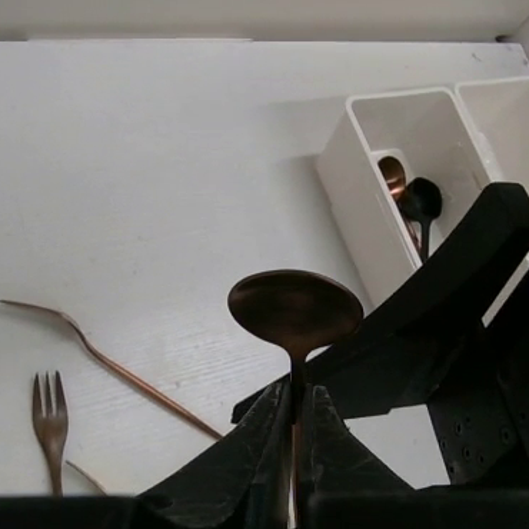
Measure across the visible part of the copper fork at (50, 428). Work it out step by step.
True size ≈ 7.1 cm
Edge pixels: (50, 386), (50, 483)
Size in the image = 483 − 386 = 97 px
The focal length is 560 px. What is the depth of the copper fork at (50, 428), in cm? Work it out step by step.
Depth = focal length × true size / size in the image = 560 × 7.1 / 97 = 41.0 cm
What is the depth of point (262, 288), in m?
0.115
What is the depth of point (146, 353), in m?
0.460
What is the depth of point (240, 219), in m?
0.532
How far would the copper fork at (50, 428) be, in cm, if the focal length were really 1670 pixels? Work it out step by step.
Depth = focal length × true size / size in the image = 1670 × 7.1 / 97 = 122.2 cm
